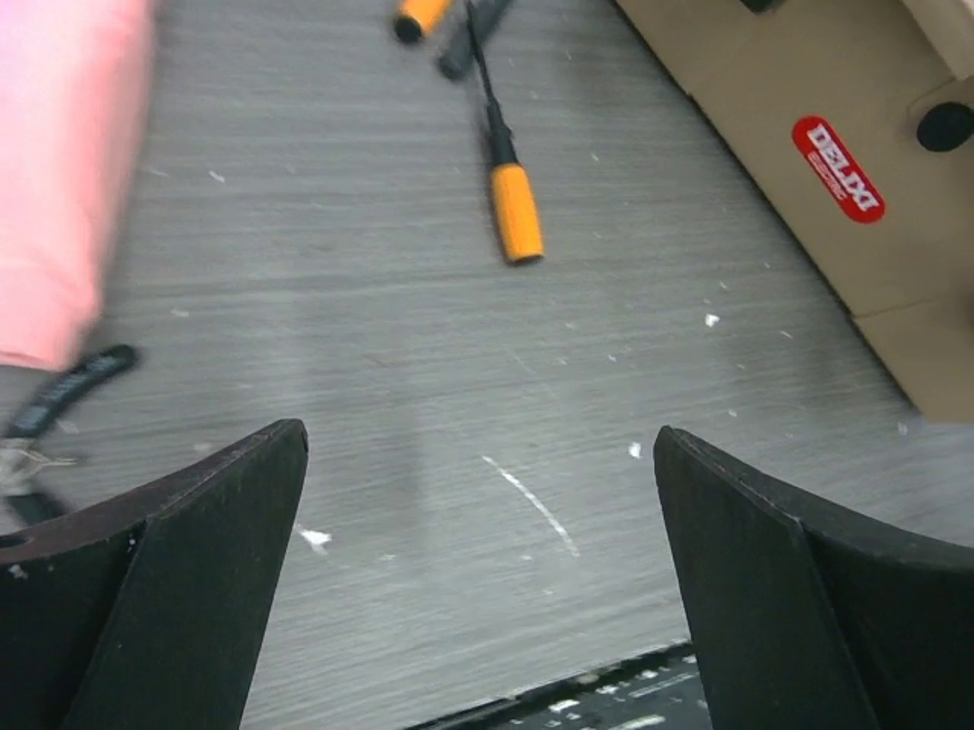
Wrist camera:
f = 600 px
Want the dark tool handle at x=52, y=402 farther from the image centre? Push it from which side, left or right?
right
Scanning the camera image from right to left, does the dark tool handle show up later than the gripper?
yes
